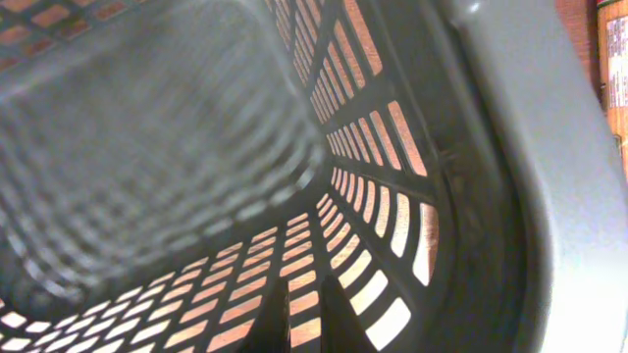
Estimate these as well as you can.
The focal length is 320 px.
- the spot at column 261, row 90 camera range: 0.305 meters
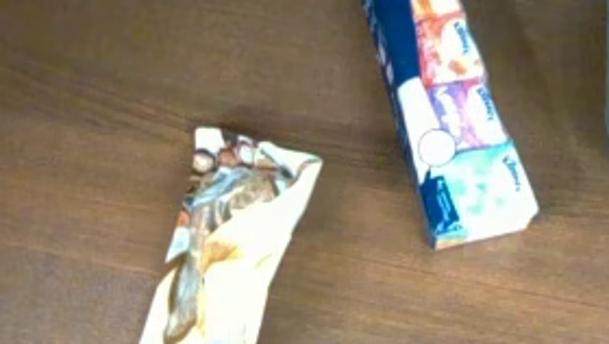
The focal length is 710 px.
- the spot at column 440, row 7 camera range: 0.515 meters
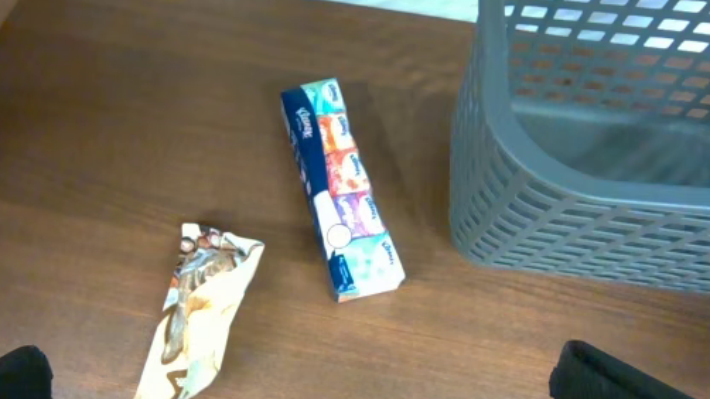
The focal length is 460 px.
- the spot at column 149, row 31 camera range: 0.668 meters
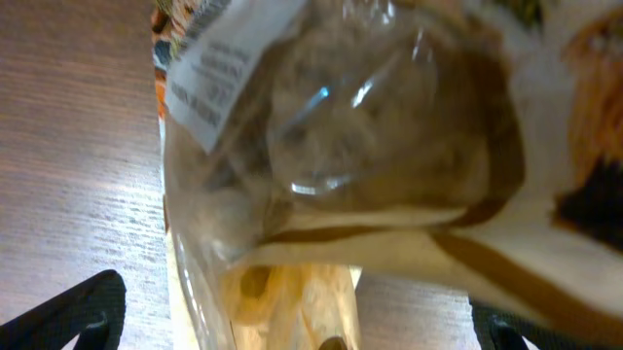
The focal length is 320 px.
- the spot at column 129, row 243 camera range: 0.138 meters
